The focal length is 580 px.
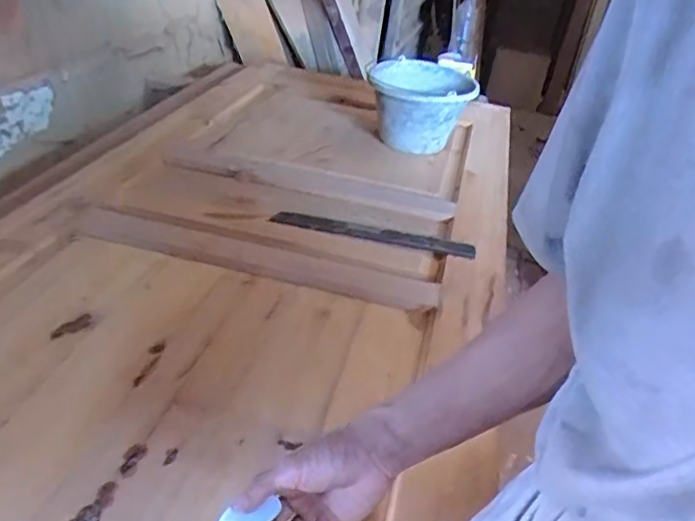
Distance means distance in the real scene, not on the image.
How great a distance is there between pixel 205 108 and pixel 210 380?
1.014m

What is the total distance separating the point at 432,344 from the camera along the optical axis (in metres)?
0.816

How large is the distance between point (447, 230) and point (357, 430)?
2.252ft

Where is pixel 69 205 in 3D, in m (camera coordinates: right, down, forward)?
(-0.507, -0.101, 1.059)

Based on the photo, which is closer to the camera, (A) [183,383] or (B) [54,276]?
(A) [183,383]

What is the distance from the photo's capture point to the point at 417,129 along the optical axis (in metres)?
1.357

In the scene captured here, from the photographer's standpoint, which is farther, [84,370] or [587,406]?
[84,370]

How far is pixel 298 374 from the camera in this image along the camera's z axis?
2.427 ft

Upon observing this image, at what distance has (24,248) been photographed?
0.907 m

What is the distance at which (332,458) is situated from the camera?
0.469 metres

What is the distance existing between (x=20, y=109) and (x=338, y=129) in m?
0.757

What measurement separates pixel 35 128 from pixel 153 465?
45.45 inches

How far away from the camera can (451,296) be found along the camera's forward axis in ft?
3.012

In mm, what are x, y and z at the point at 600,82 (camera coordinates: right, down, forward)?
(149, -105, 341)

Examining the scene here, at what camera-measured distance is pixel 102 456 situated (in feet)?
1.975

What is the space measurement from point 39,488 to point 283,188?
759mm

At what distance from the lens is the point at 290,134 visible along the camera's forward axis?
1.441 metres

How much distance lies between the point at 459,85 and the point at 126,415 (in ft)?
3.514

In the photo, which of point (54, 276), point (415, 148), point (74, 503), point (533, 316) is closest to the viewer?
point (533, 316)

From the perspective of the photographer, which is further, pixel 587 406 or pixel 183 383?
pixel 183 383

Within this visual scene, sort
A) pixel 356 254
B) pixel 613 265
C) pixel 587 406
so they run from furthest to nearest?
pixel 356 254 → pixel 587 406 → pixel 613 265

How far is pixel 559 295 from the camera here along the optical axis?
45.6 centimetres

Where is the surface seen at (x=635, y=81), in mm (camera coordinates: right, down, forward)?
(146, -91, 294)
